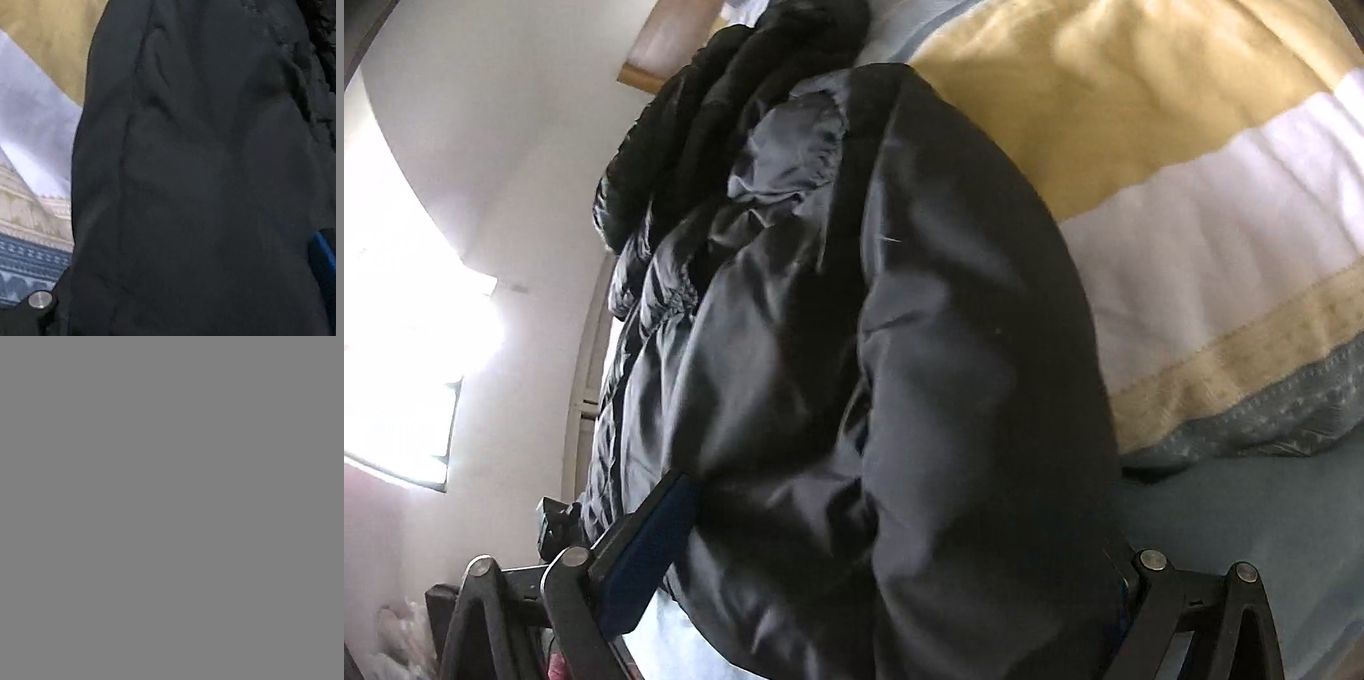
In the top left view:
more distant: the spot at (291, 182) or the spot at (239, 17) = spot at (239, 17)
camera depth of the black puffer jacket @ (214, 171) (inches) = 4.0
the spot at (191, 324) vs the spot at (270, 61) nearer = spot at (191, 324)
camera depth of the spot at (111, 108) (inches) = 4.1
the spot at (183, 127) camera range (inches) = 4.1
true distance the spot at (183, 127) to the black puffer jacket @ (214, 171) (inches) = 0.7
